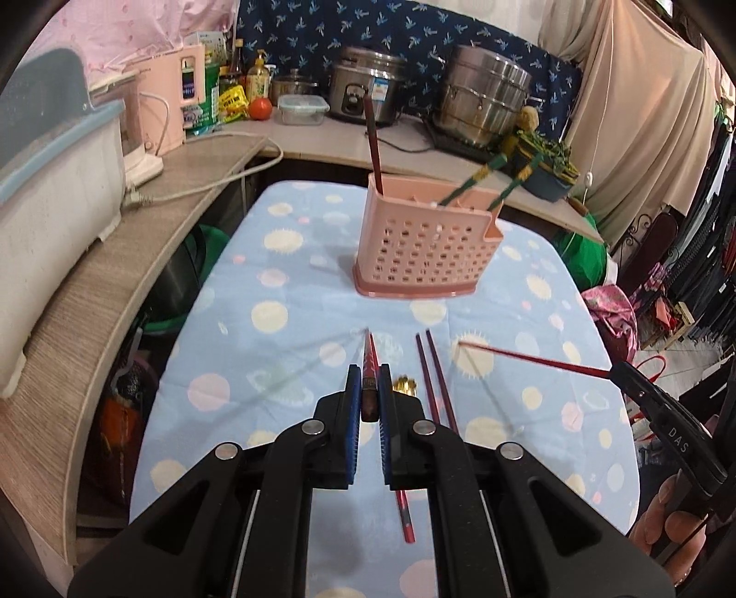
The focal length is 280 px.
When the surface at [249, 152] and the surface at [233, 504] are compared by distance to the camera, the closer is the surface at [233, 504].
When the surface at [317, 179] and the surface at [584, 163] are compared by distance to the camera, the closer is the surface at [317, 179].
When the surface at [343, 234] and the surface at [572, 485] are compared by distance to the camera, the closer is the surface at [572, 485].
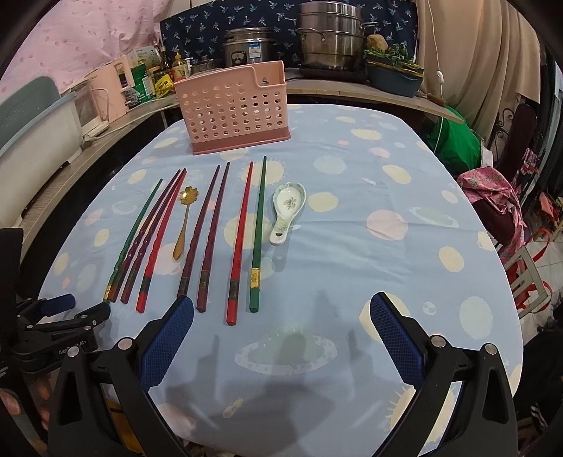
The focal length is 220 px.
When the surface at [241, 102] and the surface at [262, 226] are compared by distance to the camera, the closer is the surface at [262, 226].
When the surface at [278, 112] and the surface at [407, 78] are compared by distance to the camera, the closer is the surface at [278, 112].
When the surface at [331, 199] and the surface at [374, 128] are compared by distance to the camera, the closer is the surface at [331, 199].
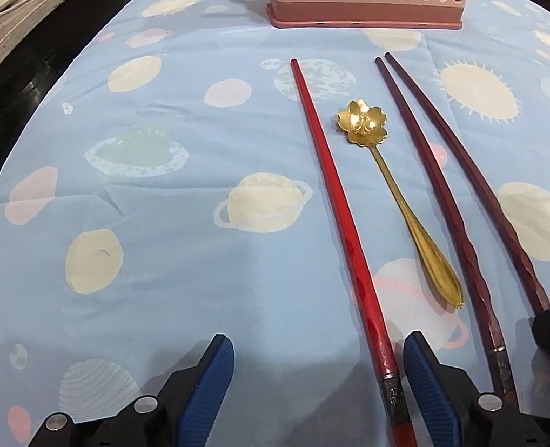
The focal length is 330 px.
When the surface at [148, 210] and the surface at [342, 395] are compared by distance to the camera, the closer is the surface at [342, 395].
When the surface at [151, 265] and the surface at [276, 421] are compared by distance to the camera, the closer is the surface at [276, 421].
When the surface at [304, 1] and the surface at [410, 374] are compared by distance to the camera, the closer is the surface at [410, 374].
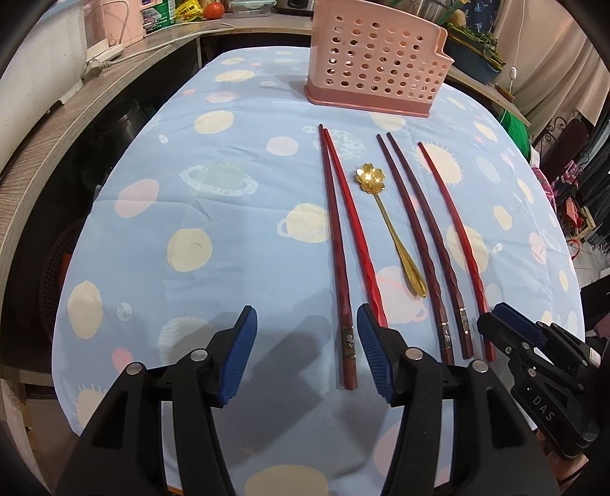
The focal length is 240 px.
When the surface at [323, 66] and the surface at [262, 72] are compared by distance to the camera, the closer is the surface at [323, 66].
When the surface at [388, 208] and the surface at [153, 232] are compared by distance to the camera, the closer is the surface at [153, 232].
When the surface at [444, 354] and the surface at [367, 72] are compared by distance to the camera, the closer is the surface at [444, 354].
